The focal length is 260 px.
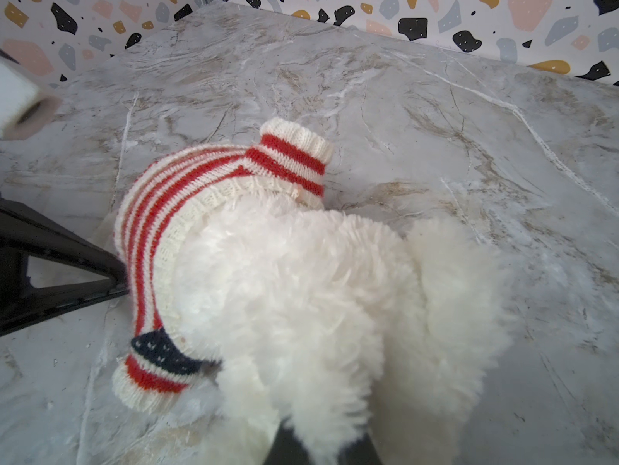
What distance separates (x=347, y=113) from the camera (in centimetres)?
36.8

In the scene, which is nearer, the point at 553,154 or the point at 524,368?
the point at 524,368

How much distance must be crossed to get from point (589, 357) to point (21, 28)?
865mm

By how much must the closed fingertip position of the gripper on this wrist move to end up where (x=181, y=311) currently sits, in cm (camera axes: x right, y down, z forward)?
(-6.3, -1.5, 3.1)

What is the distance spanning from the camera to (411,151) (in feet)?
1.04

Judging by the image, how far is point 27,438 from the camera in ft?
0.67

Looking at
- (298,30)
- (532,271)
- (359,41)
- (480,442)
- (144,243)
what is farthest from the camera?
(298,30)

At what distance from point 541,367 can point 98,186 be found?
48.4 cm

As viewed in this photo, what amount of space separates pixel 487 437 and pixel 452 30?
1.832ft

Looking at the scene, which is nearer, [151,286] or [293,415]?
[293,415]

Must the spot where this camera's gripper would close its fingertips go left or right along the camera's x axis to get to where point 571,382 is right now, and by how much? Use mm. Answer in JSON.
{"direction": "right", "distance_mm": 188}

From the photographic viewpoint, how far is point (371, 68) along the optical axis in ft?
1.39

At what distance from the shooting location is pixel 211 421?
7.69 inches

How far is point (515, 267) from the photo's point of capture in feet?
0.75

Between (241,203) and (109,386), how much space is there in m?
0.20

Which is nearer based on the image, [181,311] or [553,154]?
[181,311]

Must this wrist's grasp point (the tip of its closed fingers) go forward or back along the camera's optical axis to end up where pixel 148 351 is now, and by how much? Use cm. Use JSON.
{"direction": "forward", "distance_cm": 4.5}

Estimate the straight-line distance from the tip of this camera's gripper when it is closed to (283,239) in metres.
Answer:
0.05

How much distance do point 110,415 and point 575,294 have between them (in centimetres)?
38.4

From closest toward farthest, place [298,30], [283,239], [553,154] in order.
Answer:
1. [283,239]
2. [553,154]
3. [298,30]

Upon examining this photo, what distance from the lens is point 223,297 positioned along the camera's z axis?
0.11 meters

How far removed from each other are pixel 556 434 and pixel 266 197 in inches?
9.42

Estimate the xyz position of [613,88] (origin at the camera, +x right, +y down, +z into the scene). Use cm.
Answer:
(42.7, -18.9, 34.6)

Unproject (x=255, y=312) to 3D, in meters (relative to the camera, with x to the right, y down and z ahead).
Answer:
(-0.019, 0.026, 0.093)

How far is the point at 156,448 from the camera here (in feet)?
0.63

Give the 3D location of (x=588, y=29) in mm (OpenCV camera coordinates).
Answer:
(405, -275, 358)

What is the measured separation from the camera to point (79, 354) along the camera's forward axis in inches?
9.13
